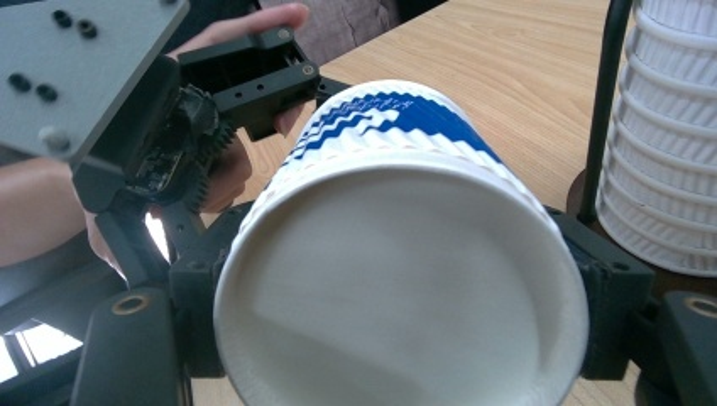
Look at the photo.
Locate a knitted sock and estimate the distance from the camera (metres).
Knitted sock not found.
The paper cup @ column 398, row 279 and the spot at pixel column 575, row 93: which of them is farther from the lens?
The spot at pixel column 575, row 93.
